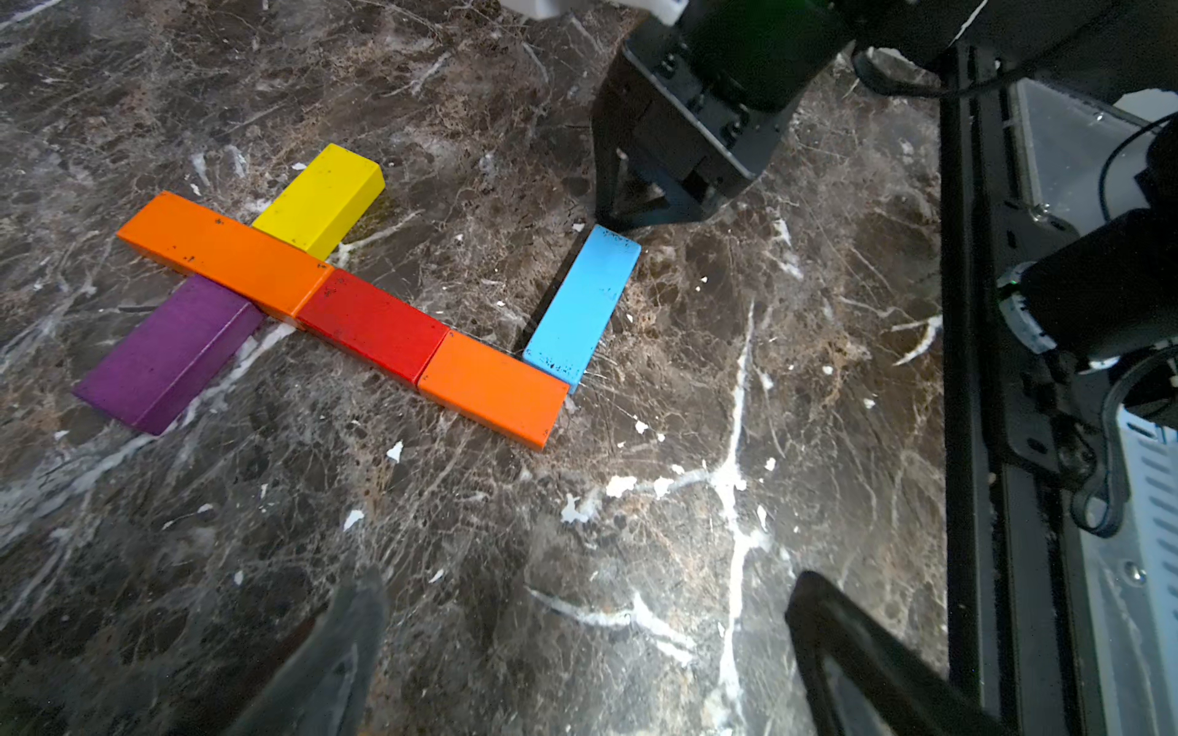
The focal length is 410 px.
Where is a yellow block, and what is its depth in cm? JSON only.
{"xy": [329, 195], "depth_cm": 20.7}
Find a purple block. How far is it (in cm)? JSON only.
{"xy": [145, 381], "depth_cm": 16.1}
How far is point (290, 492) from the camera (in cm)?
16.6
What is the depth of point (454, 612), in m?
0.16
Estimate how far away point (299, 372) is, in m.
0.18
